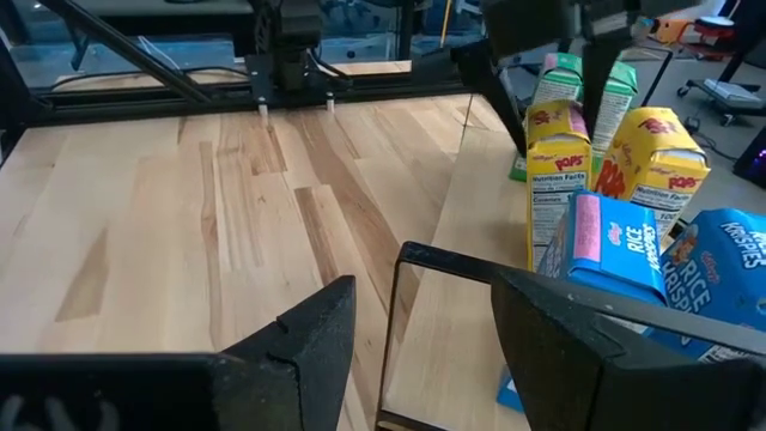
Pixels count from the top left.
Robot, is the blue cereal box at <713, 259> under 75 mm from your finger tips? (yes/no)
No.

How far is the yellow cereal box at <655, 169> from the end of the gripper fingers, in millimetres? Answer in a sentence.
The gap between the jaw tips and the yellow cereal box at <655, 169> is about 227 mm.

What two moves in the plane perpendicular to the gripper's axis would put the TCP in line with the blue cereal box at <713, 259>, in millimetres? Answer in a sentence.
To center the blue cereal box at <713, 259> on the tool axis, the gripper moves 153 mm to the right and 33 mm down.

